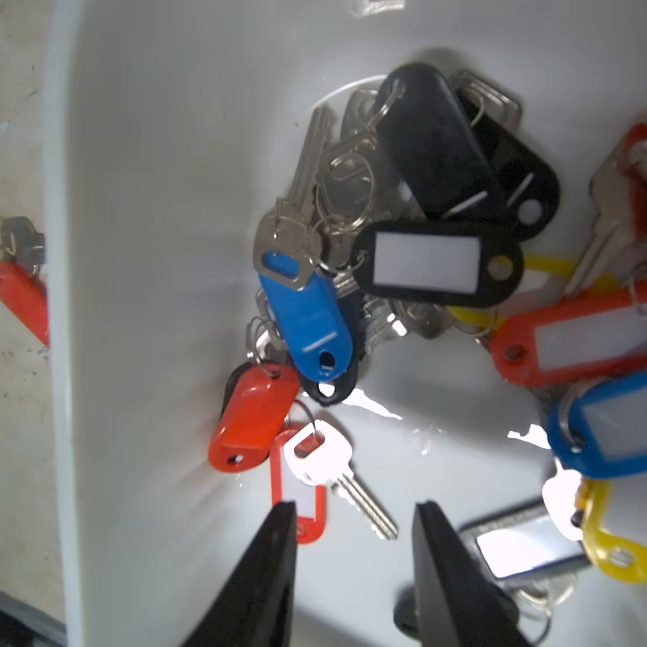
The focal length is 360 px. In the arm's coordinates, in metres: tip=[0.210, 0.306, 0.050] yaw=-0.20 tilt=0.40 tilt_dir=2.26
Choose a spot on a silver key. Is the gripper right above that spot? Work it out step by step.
Silver key: pixel (322, 468)
Where the gripper would land: (373, 444)
Offset right in the image ≈ -0.020 m
Offset up in the image ≈ -0.012 m
Image right, in the arm's axes = (cos(yaw), sin(yaw)) = (cos(-0.20), sin(-0.20)) = (0.980, -0.199)
Image up, in the arm's axes = (-sin(yaw), cos(yaw)) = (0.199, 0.980)
Move = offset right × image right + offset up × image up = -0.020 × (0.980, -0.199) + (-0.012) × (0.199, 0.980) = (-0.022, -0.008) m
Goal = tip + move = (0.210, 0.306) + (-0.022, -0.008) = (0.188, 0.298) m
Length of the move = √((-0.022)² + (-0.008)²) = 0.023 m
Lined up (within 0.02 m)? 0.023 ≥ 0.02, so no
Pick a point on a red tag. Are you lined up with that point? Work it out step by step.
Red tag: pixel (289, 488)
Where the gripper would land: (373, 444)
Offset right in the image ≈ -0.034 m
Offset up in the image ≈ -0.024 m
Image right, in the arm's axes = (cos(yaw), sin(yaw)) = (cos(-0.20), sin(-0.20)) = (0.980, -0.199)
Image up, in the arm's axes = (-sin(yaw), cos(yaw)) = (0.199, 0.980)
Move = offset right × image right + offset up × image up = -0.034 × (0.980, -0.199) + (-0.024) × (0.199, 0.980) = (-0.038, -0.017) m
Goal = tip + move = (0.210, 0.306) + (-0.038, -0.017) = (0.172, 0.289) m
Length of the move = √((-0.038)² + (-0.017)²) = 0.042 m
Lined up (within 0.02 m)? 0.042 ≥ 0.02, so no
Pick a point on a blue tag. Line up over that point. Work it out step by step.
Blue tag: pixel (314, 331)
Where the gripper would land: (373, 444)
Offset right in the image ≈ -0.018 m
Offset up in the image ≈ 0.040 m
Image right, in the arm's axes = (cos(yaw), sin(yaw)) = (cos(-0.20), sin(-0.20)) = (0.980, -0.199)
Image up, in the arm's axes = (-sin(yaw), cos(yaw)) = (0.199, 0.980)
Move = offset right × image right + offset up × image up = -0.018 × (0.980, -0.199) + 0.040 × (0.199, 0.980) = (-0.010, 0.043) m
Goal = tip + move = (0.210, 0.306) + (-0.010, 0.043) = (0.200, 0.349) m
Length of the move = √((-0.010)² + 0.043²) = 0.044 m
Already lined up (within 0.02 m)? 0.044 ≥ 0.02, so no
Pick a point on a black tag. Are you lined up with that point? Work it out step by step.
Black tag: pixel (447, 263)
Where the gripper would land: (373, 444)
Offset right in the image ≈ 0.021 m
Offset up in the image ≈ 0.061 m
Image right, in the arm's axes = (cos(yaw), sin(yaw)) = (cos(-0.20), sin(-0.20)) = (0.980, -0.199)
Image up, in the arm's axes = (-sin(yaw), cos(yaw)) = (0.199, 0.980)
Move = offset right × image right + offset up × image up = 0.021 × (0.980, -0.199) + 0.061 × (0.199, 0.980) = (0.033, 0.056) m
Goal = tip + move = (0.210, 0.306) + (0.033, 0.056) = (0.243, 0.362) m
Length of the move = √(0.033² + 0.056²) = 0.065 m
Lined up (within 0.02 m)? 0.065 ≥ 0.02, so no
